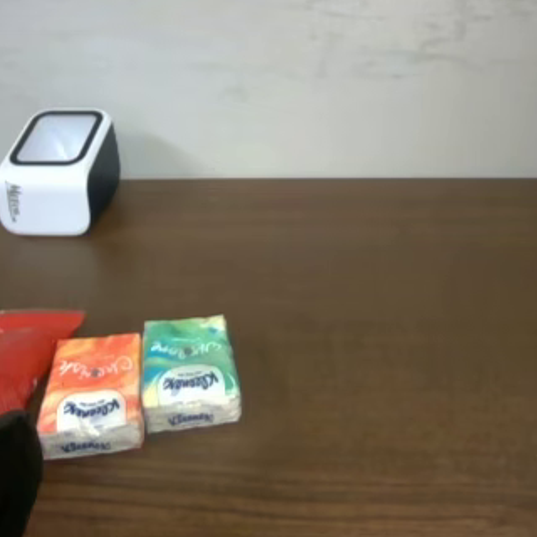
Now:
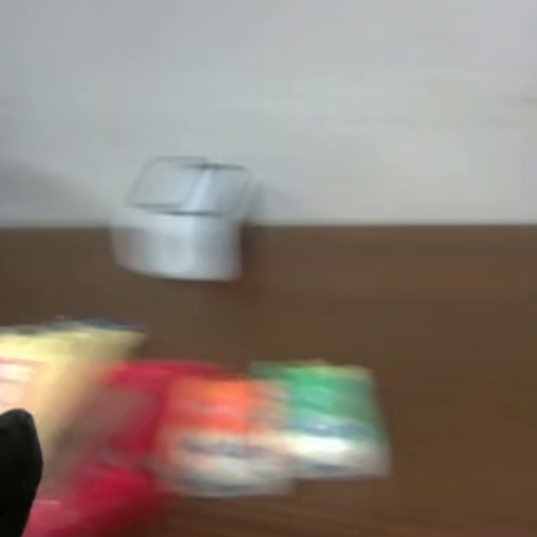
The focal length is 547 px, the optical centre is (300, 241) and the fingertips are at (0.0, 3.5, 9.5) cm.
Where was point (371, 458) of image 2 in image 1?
[229, 405]
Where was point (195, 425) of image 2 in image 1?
[57, 383]
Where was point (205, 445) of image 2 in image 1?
[63, 403]
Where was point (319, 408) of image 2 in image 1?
[179, 359]
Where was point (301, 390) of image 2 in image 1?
[162, 341]
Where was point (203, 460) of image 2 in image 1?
[62, 419]
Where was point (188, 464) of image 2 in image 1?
[50, 423]
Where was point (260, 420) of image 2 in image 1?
[120, 374]
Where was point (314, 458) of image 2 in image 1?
[171, 410]
